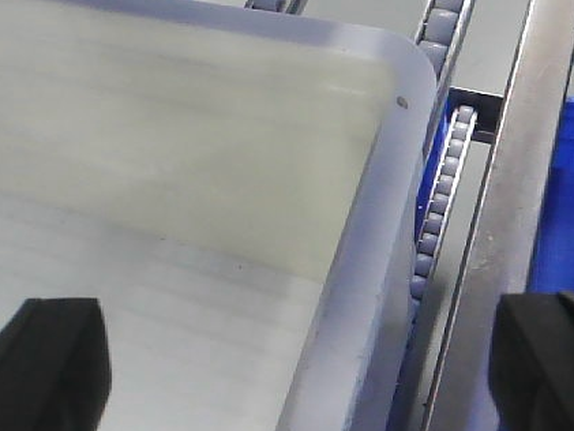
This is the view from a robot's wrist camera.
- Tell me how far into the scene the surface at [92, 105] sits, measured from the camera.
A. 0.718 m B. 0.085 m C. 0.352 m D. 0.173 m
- C
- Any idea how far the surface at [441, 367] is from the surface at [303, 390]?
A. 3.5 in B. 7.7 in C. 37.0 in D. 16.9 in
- B
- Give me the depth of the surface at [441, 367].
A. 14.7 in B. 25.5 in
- A
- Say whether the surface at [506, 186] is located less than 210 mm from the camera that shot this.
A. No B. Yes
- A
